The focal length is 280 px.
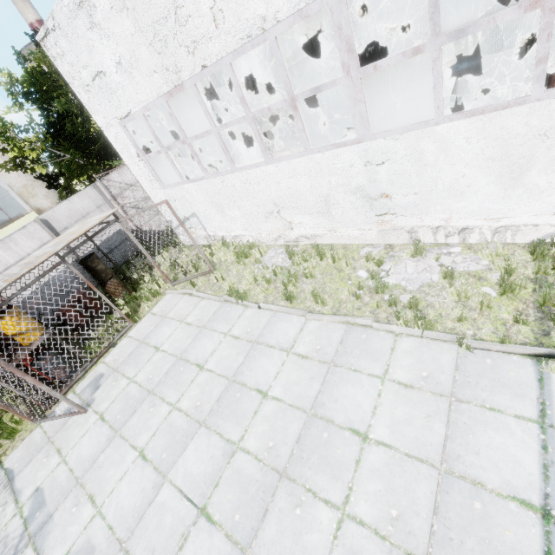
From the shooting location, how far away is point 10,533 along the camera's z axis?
538 centimetres

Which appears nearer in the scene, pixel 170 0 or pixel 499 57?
pixel 170 0

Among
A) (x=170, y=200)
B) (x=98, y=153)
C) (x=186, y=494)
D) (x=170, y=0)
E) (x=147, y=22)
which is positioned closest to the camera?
(x=186, y=494)

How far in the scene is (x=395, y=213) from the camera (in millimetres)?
6730

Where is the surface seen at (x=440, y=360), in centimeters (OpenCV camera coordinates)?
(274, 139, 465)

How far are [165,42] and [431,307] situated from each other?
8.31 meters

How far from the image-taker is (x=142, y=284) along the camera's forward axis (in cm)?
1141

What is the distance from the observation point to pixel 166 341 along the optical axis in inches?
316

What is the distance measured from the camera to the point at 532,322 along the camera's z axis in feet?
14.9

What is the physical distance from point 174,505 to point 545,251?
7.92 m

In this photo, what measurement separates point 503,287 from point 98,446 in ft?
28.9

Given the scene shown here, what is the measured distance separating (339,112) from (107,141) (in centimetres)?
1116

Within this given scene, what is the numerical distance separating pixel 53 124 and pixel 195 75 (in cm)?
1145

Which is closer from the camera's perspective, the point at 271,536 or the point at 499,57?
the point at 271,536

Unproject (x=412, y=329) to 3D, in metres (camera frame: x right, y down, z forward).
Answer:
(2.48, 0.97, 5.11)

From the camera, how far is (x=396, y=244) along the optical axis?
7.24m

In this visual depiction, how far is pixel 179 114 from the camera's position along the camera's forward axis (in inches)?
481

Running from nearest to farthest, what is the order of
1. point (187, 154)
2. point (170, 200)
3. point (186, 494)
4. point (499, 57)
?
point (186, 494)
point (499, 57)
point (170, 200)
point (187, 154)

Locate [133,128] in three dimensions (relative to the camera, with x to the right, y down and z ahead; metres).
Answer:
(-5.59, -5.76, 10.74)

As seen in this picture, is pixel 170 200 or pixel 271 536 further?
pixel 170 200

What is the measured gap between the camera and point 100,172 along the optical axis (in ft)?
50.4

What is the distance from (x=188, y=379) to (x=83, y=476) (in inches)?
105

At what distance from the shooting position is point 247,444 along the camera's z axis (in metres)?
4.87
